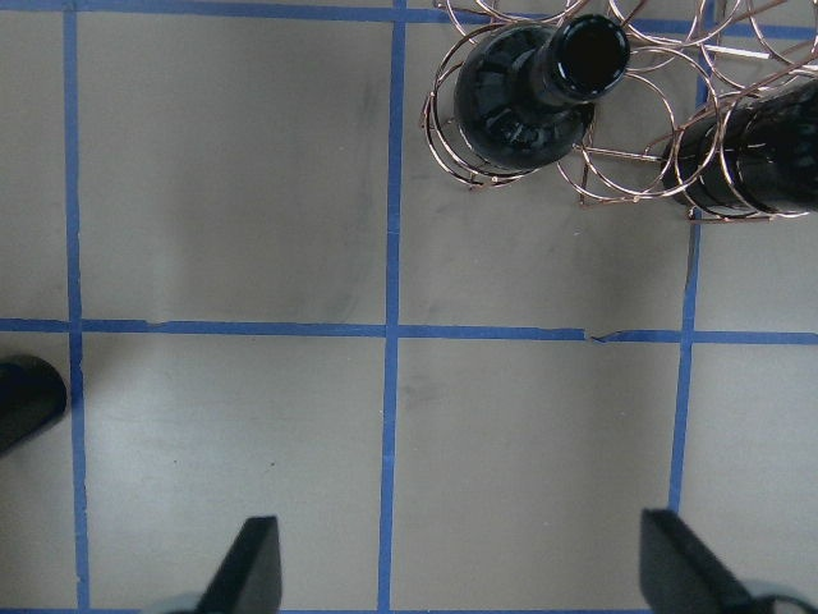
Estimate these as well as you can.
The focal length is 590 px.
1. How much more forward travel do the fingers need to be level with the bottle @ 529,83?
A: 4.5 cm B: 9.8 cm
B
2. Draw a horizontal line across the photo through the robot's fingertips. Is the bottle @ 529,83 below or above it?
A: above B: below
A
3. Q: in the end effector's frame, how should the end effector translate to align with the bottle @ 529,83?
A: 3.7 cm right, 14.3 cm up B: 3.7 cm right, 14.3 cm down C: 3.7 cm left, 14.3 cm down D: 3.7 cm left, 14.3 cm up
A
